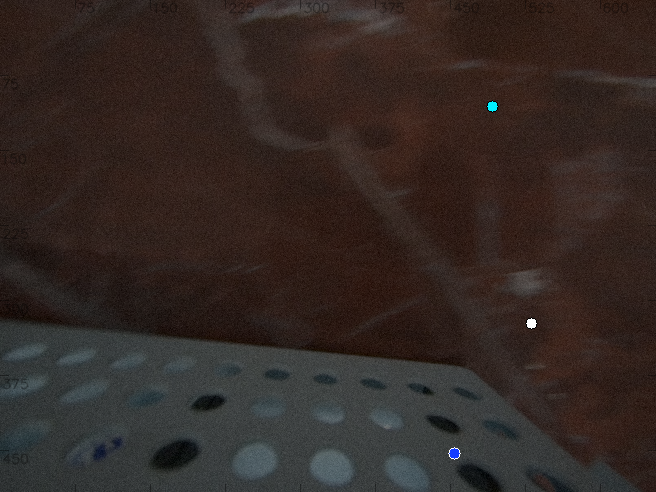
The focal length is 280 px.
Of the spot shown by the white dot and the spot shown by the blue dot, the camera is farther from the spot shown by the white dot.
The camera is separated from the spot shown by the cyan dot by 101 mm.
